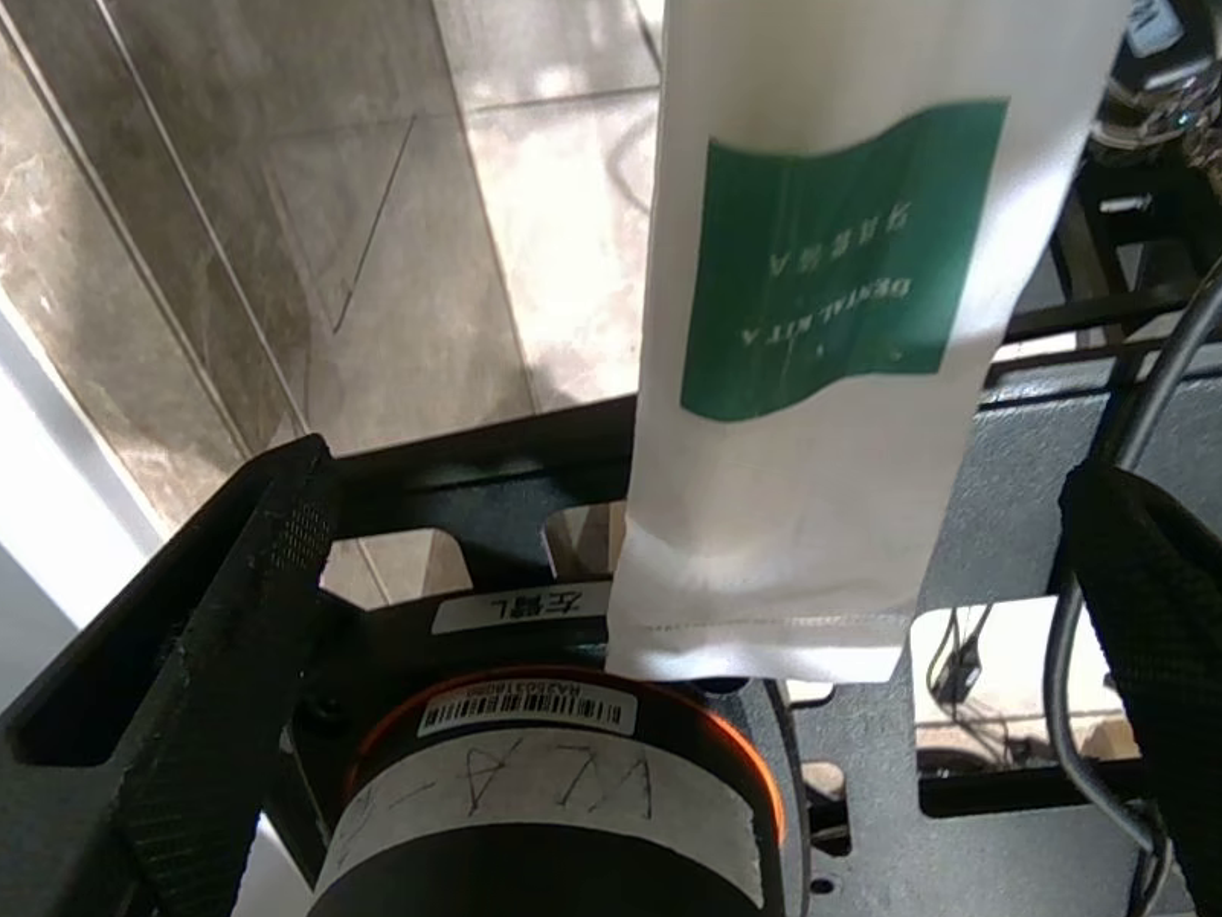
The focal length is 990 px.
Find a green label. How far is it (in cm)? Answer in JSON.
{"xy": [841, 229], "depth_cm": 8.5}
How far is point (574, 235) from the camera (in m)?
1.057
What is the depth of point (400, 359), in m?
0.742
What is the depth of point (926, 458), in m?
0.106
